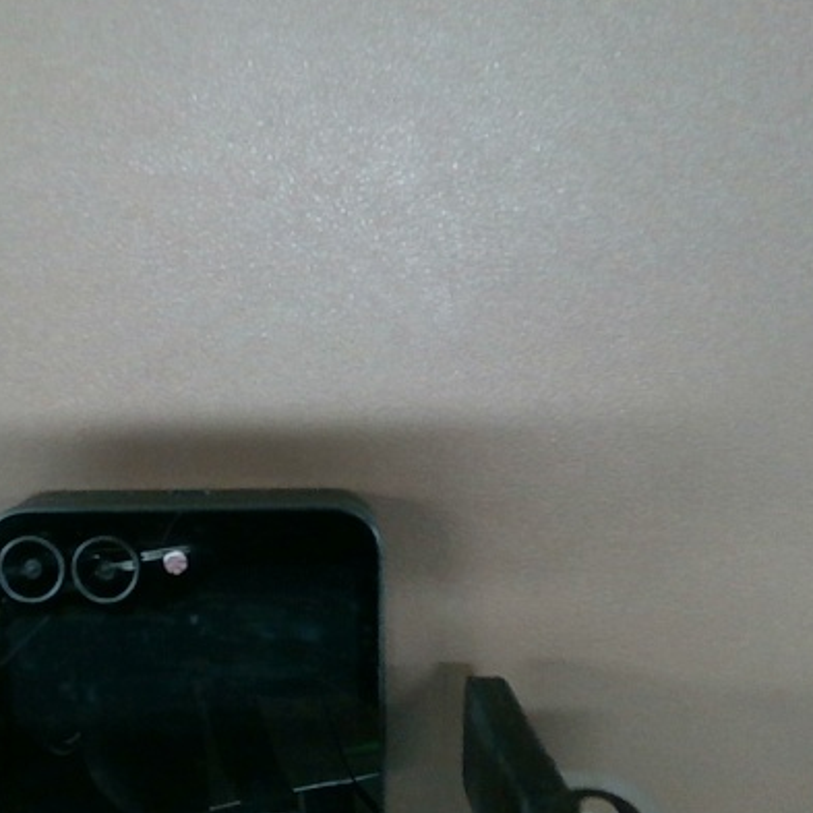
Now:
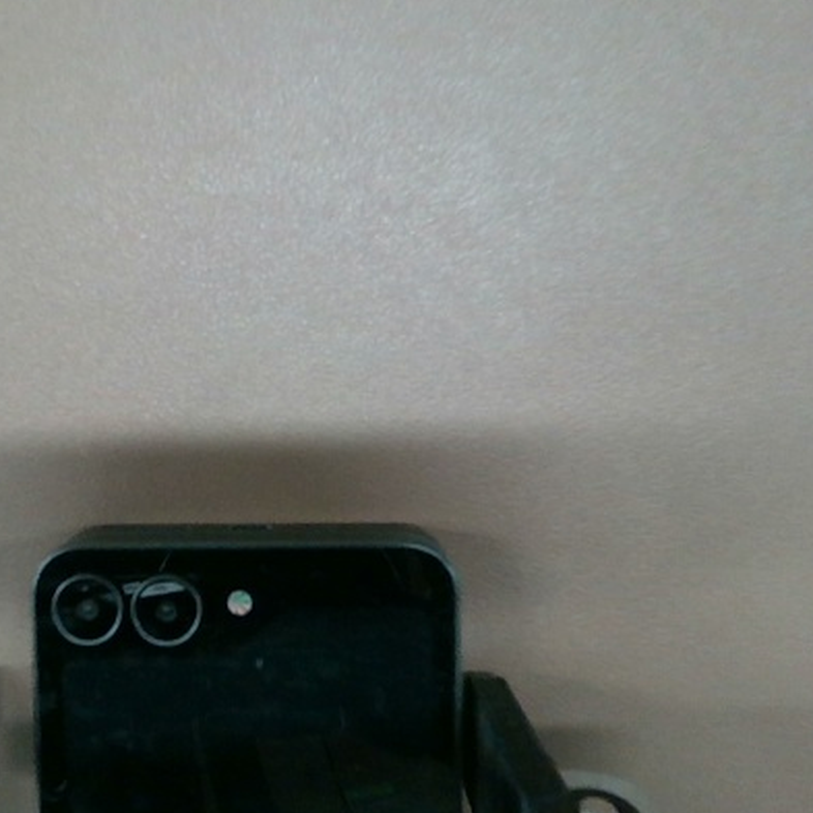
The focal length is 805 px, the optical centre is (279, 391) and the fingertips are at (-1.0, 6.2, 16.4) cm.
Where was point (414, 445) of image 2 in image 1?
[353, 418]
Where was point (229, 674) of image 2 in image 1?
[166, 629]
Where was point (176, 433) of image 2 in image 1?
[120, 404]
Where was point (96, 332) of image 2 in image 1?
[41, 307]
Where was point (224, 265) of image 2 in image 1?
[163, 243]
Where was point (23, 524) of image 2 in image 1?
out of view
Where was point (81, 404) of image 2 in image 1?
[29, 376]
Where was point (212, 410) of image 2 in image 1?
[153, 382]
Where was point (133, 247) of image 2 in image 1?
[76, 225]
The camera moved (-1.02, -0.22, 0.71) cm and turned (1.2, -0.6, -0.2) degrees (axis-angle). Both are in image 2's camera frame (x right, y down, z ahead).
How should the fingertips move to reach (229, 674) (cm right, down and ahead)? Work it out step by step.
Match in image 1: (166, 629)
Lens distortion: small
With the camera's turn undone = (166, 629) rotated by (-1.2, 0.6, 0.2) degrees = (173, 647)
Shift in x = 173 - 229 = -56 px
Pixels from centre = 173 - 279 = -106 px
Depth = (focal length * move right - pixels from centre * move ahead) / shift = (805 * (-1.02) - (-106) * 0.71) / (-56) = (-821.1 - (-75.26)) / (-56) = -745.84 / (-56) = 13.3 cm
Right of the camera = (x - centre x) * depth / focal length = (229 - 279) * 13.3 / 805 = -0.8 cm
Down from the camera = (y - centre y) * depth / focal length = (674 - 391) * 13.3 / 805 = 4.7 cm
Offset = (right, down, depth) - fingertips = (-0.8, 4.7, 13.3) - (-1.0, 6.2, 16.4) = (0.2, -1.5, -3.1) cm
If I closed now, would that point be between the fingertips? maybe
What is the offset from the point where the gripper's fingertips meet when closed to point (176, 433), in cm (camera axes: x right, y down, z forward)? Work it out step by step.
Match in image 1: (120, 404)
Lens distortion: small
With the camera's turn undone = (120, 404) rotated by (-1.2, 0.6, 0.2) degrees = (129, 420)
Shift in x = 129 - 176 = -47 px
Pixels from centre = 129 - 279 = -150 px
Depth = (focal length * move right - pixels from centre * move ahead) / shift = (805 * (-1.02) - (-150) * 0.71) / (-47) = (-821.1 - (-106.5)) / (-47) = -714.6 / (-47) = 15.2 cm
Right of the camera = (x - centre x) * depth / focal length = (176 - 279) * 15.2 / 805 = -1.9 cm
Down from the camera = (y - centre y) * depth / focal length = (433 - 391) * 15.2 / 805 = 0.8 cm
Offset = (right, down, depth) - fingertips = (-1.9, 0.8, 15.2) - (-1.0, 6.2, 16.4) = (-0.9, -5.4, -1.2) cm
If I closed now, would that point be between the fingertips? no
